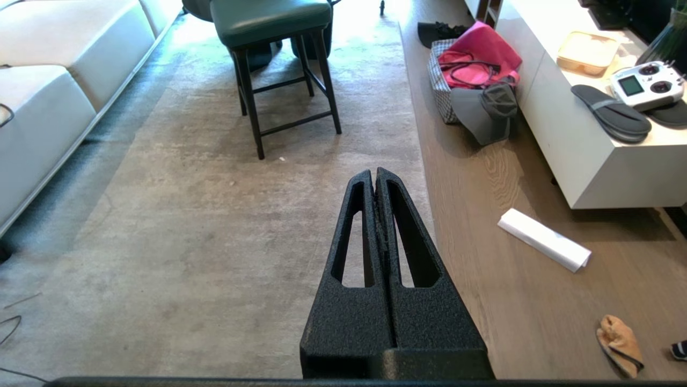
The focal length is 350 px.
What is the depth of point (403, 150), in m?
1.595
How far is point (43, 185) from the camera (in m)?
1.429
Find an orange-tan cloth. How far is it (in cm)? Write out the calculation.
Position in the image: (620, 343)
Opposite edges: (607, 356), (634, 335)
Size in the image = √((634 - 607)² + (356 - 335)²) = 34 px
Physical size ≈ 9.4 cm
Depth = focal length · physical size / size in the image = 350 · 9.4 / 34 = 96.8 cm
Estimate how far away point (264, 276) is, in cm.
122.8
